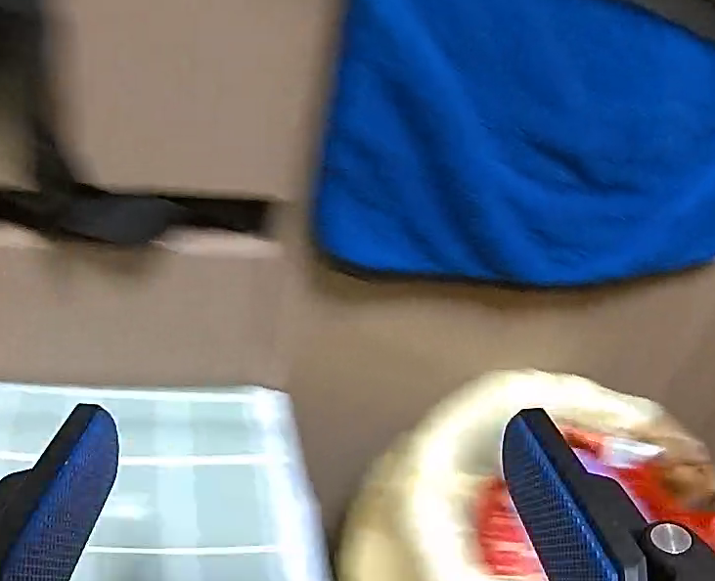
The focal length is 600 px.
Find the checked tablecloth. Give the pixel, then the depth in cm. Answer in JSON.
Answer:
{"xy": [200, 499], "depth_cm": 27.1}

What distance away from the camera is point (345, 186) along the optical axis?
0.881ft

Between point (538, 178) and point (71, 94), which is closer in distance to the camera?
point (71, 94)

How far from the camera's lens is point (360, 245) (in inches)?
11.42

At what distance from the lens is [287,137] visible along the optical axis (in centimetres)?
25.9

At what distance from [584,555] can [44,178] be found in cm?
22.7

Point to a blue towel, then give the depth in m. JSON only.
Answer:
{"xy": [532, 117], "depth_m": 0.278}

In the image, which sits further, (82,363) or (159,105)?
(82,363)

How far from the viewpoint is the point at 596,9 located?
25.6 centimetres

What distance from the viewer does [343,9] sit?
22.5cm

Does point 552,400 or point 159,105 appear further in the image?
point 552,400

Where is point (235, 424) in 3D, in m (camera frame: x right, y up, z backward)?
(-0.065, -0.073, -0.313)

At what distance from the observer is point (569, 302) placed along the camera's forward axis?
385 millimetres

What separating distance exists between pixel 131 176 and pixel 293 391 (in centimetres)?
16.6

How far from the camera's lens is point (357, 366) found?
1.170 feet

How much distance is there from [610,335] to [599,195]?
0.145 metres

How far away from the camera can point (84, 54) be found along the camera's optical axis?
0.683 feet

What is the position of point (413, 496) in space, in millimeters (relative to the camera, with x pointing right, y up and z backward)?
(30, -108, -303)

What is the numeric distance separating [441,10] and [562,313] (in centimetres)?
23.0
